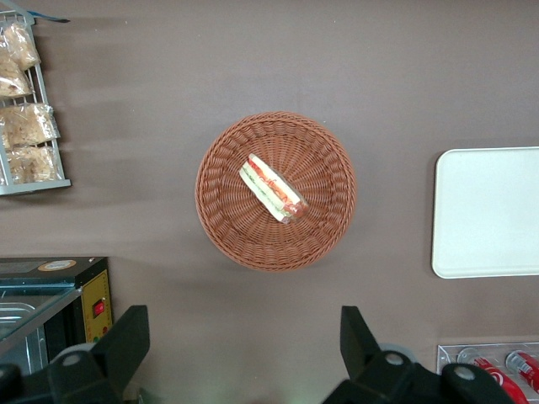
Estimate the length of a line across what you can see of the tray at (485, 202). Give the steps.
Real span ~ 25.3 cm
Edge pixels: (485, 149), (485, 276)
Apparent span = 276 - 149 = 127 px
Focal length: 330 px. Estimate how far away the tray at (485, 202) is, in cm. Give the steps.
Distance from the camera = focal length * real span / apparent span = 330 * 25.3 / 127 = 65.7 cm
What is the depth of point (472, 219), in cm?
63.4
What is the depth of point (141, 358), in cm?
13.4
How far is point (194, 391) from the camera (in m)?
0.680
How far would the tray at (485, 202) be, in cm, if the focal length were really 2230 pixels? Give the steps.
Distance from the camera = focal length * real span / apparent span = 2230 * 25.3 / 127 = 444.2 cm
